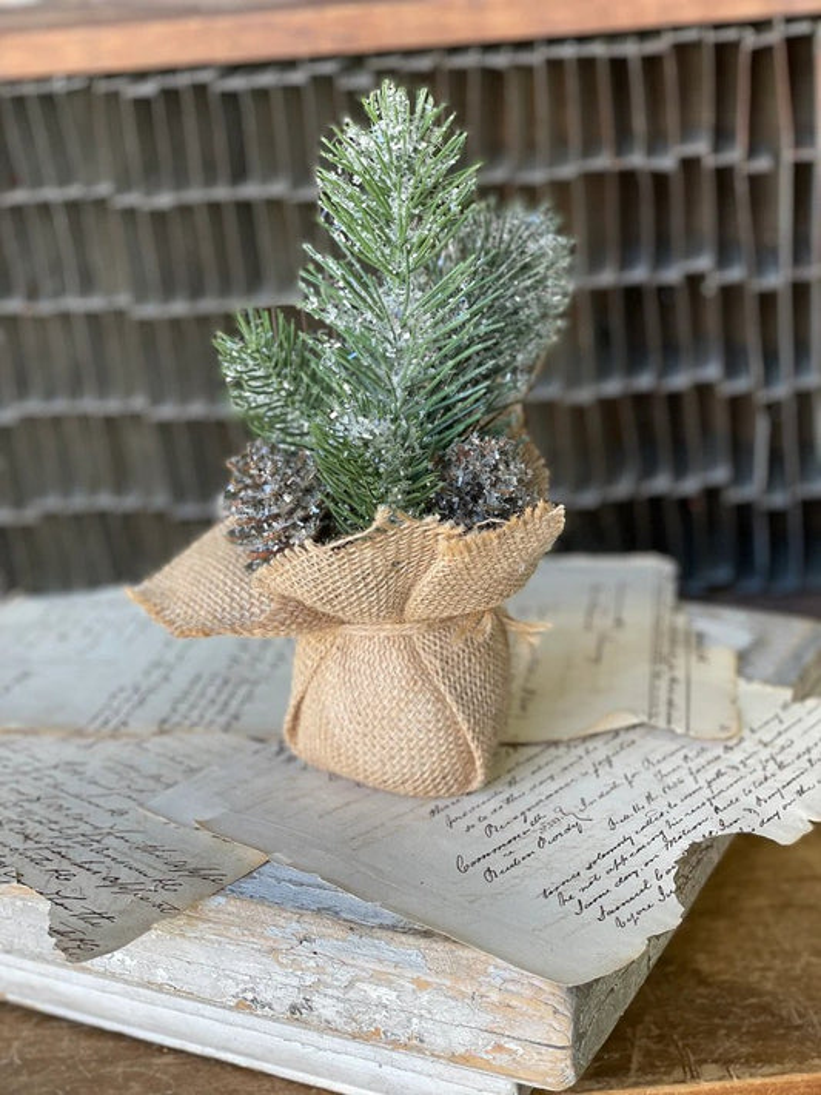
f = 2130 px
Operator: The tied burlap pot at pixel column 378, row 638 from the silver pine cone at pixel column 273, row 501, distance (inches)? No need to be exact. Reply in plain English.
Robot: The actual distance between the tied burlap pot at pixel column 378, row 638 and the silver pine cone at pixel column 273, row 501 is close to 2 inches.
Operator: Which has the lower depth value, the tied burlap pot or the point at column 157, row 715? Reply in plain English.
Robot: Comparing how far the tied burlap pot and the point at column 157, row 715 are from the camera, the nearer is the tied burlap pot.
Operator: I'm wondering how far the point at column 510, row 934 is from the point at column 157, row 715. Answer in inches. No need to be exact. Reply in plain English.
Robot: A string stretched from the point at column 157, row 715 to the point at column 510, row 934 would measure 9 inches.
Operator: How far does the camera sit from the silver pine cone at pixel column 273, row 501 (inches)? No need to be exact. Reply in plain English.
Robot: The distance from the camera to the silver pine cone at pixel column 273, row 501 comes out to 27 inches.
